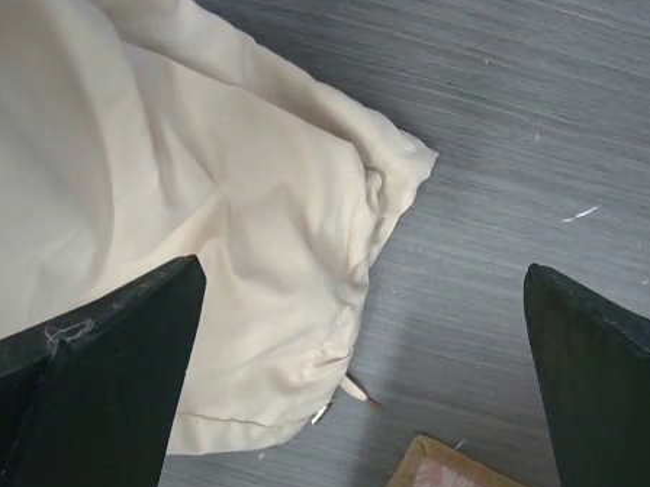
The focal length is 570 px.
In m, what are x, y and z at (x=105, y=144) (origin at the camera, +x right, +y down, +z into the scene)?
(-0.092, -0.042, 0.243)

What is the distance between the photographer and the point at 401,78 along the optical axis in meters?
0.340

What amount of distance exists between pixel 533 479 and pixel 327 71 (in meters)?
0.302

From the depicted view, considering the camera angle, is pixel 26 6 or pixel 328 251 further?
pixel 328 251

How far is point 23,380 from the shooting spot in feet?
0.247

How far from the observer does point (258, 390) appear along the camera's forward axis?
356mm

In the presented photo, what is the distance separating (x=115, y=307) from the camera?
108mm

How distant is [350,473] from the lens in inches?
15.78

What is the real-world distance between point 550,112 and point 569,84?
0.064 feet

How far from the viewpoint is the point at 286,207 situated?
322mm

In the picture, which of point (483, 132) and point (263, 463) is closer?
point (483, 132)

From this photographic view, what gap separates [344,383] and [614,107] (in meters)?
0.244

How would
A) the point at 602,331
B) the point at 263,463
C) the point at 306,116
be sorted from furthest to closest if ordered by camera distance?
1. the point at 263,463
2. the point at 306,116
3. the point at 602,331

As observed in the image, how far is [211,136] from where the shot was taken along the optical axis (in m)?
0.298

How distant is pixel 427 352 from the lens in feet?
1.227

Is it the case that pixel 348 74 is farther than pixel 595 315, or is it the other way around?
pixel 348 74

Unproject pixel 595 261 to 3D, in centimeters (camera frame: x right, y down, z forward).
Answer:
(17.0, 1.2, 34.6)

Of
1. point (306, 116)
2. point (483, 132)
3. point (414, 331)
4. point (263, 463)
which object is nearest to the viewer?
point (306, 116)

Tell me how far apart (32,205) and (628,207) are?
12.51 inches

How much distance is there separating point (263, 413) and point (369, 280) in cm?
10.5

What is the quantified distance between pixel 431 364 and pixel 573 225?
128 mm

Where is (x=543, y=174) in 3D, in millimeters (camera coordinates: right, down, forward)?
(135, -42, 339)

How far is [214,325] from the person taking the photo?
0.329 m
